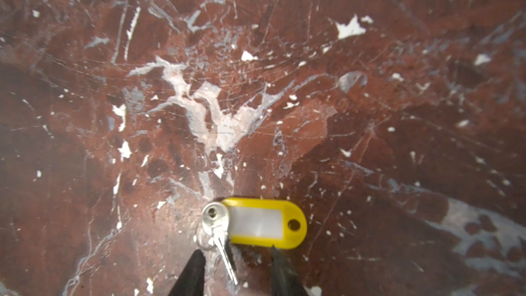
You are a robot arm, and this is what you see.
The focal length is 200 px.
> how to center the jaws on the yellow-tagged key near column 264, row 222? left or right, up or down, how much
right by 17 millimeters; up by 6 millimeters
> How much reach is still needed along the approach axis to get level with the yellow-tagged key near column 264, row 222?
15 millimeters
